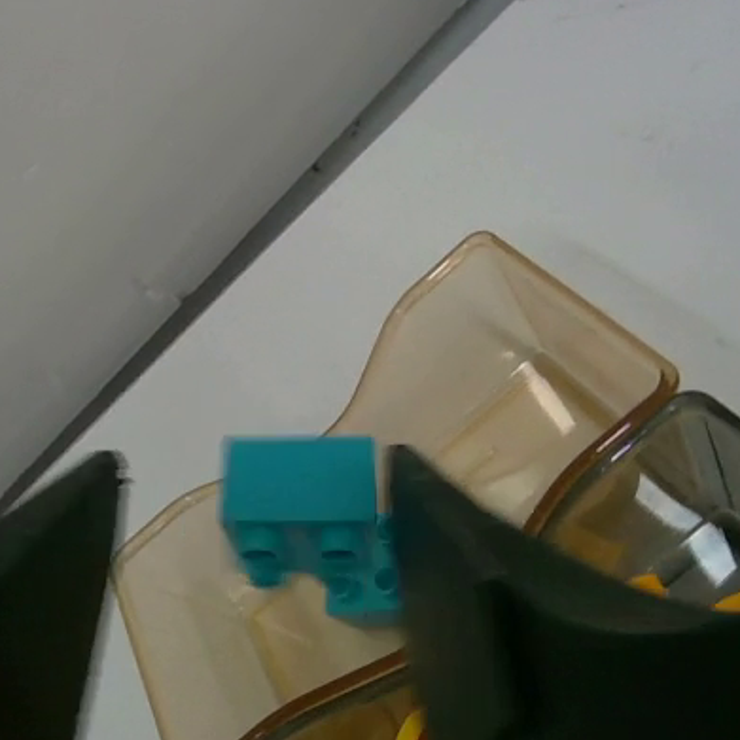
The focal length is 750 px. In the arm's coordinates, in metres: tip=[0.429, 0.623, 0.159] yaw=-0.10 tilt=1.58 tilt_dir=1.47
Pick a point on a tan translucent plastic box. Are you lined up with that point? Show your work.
Tan translucent plastic box: pixel (496, 371)
Where the gripper would land if it went straight down: (470, 648)
Error right in the picture ~ 0.030 m
Error up in the picture ~ 0.087 m
Picture right, in the arm's axes = (cos(yaw), sin(yaw)) = (cos(-0.10), sin(-0.10)) = (0.995, -0.100)
Picture up, in the arm's axes = (-sin(yaw), cos(yaw)) = (0.100, 0.995)
Move = error right * picture right + error up * picture up = 0.030 * (0.995, -0.100) + 0.087 * (0.100, 0.995) = (0.039, 0.084) m
Target = tip + move = (0.429, 0.623) + (0.039, 0.084) = (0.468, 0.707) m
Length of the move = sqrt(0.039**2 + 0.084**2) = 0.093 m
Lined up (within 0.02 m)? 0.093 >= 0.02, so no
